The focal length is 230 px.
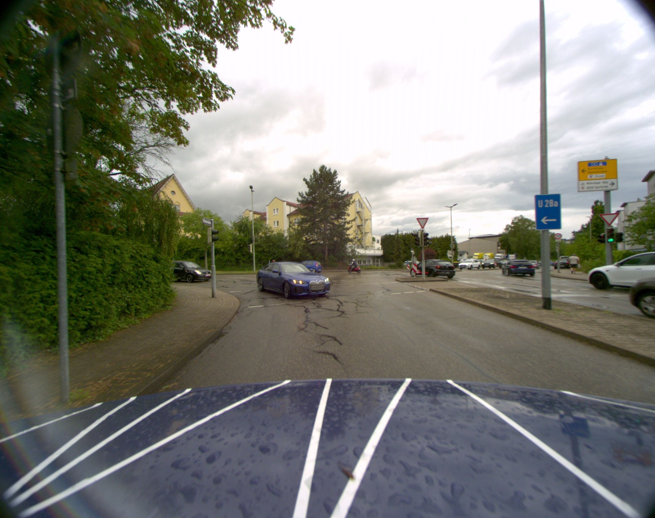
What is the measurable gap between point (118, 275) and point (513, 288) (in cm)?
1527

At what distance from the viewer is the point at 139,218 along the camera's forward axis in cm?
644

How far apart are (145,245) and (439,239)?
58.3 meters

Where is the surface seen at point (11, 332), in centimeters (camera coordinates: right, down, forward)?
(-428, 100, 322)

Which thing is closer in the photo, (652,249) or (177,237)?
(177,237)

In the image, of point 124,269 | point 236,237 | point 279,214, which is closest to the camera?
point 124,269

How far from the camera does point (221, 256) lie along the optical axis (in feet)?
113

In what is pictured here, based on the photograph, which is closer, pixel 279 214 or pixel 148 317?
pixel 148 317

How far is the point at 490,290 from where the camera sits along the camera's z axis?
10131 millimetres

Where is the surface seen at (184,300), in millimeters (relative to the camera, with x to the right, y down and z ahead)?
(-5589, 1618, 9201)

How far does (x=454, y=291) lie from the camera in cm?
1016

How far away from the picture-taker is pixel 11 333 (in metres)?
3.22

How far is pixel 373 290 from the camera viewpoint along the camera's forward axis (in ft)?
37.9

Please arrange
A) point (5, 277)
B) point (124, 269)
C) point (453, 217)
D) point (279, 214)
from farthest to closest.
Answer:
point (279, 214), point (453, 217), point (124, 269), point (5, 277)

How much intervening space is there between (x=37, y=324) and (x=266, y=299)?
6.86m

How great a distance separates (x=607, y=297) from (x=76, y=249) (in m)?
15.8

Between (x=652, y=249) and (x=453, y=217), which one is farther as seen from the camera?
(x=453, y=217)

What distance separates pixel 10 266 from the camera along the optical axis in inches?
124

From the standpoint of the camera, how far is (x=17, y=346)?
327cm

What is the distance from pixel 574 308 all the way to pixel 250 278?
18307 millimetres

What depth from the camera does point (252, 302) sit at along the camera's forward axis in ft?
31.2

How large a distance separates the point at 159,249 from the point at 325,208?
1134 inches

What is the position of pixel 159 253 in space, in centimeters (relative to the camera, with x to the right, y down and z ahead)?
(-480, -15, 676)
